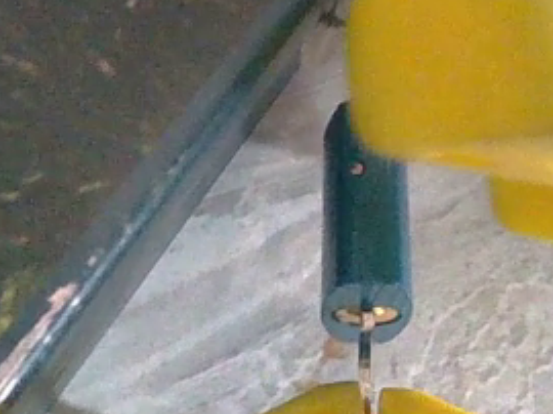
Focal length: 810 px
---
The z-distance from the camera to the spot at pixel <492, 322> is 6 inches.
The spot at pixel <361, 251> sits 4 inches from the camera.
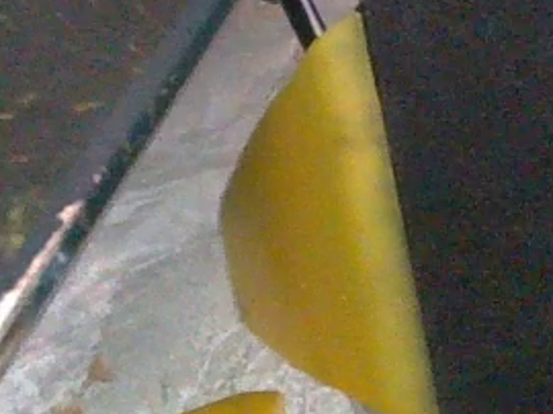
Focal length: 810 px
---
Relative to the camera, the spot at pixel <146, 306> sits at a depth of 6 inches.
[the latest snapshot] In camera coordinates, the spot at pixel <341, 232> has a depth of 3 inches.
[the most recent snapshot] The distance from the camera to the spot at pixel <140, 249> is 6 inches.
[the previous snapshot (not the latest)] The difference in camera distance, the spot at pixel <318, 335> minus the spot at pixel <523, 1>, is 4 inches.
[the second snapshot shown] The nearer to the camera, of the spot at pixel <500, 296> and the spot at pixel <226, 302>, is the spot at pixel <500, 296>.
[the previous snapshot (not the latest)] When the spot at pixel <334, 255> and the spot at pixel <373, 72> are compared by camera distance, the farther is the spot at pixel <334, 255>.
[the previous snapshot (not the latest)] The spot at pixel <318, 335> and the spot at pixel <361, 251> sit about 2 inches from each other.
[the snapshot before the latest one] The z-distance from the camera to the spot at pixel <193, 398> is 5 inches.
